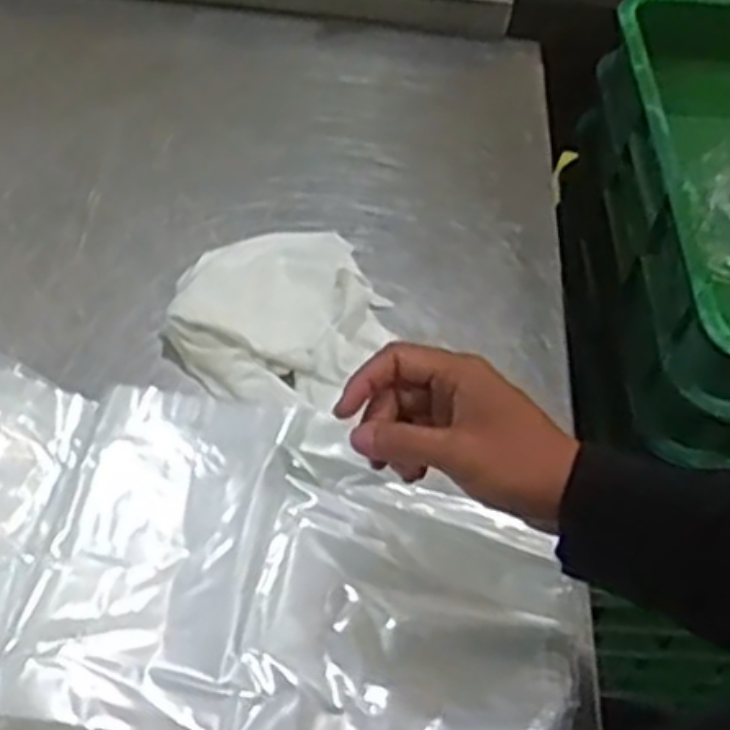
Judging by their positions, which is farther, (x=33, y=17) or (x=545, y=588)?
(x=33, y=17)

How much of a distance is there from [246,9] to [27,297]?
0.377 meters

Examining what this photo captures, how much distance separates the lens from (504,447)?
50.4cm

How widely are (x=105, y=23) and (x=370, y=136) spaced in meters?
0.267

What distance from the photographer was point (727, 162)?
2.819 feet

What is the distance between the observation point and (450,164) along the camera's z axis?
84.1 cm

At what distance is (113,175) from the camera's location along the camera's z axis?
2.618 feet

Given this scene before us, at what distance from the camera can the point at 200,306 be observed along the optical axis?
0.686 m

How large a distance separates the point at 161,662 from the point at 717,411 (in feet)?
1.461

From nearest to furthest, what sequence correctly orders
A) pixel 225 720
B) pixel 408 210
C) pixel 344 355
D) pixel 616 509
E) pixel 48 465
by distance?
pixel 616 509 → pixel 225 720 → pixel 48 465 → pixel 344 355 → pixel 408 210

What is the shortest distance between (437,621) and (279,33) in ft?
1.901

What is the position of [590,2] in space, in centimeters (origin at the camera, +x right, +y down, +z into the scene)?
(21.7, -35.0, 97.6)

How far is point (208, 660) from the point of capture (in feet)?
1.880

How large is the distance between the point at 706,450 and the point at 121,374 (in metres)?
0.463

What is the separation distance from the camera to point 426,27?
95.1 cm

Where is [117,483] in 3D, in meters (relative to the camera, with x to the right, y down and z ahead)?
(-0.152, 0.072, 0.617)

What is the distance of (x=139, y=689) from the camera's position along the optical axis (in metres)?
0.557

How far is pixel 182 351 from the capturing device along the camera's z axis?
0.697 meters

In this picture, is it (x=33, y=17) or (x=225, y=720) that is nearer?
(x=225, y=720)

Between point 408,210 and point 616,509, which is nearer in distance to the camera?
point 616,509

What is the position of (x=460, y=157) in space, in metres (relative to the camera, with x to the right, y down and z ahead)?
(0.079, -0.173, 0.844)

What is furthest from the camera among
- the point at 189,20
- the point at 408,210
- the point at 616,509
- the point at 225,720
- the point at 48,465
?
the point at 189,20

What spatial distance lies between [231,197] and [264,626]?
36.6cm
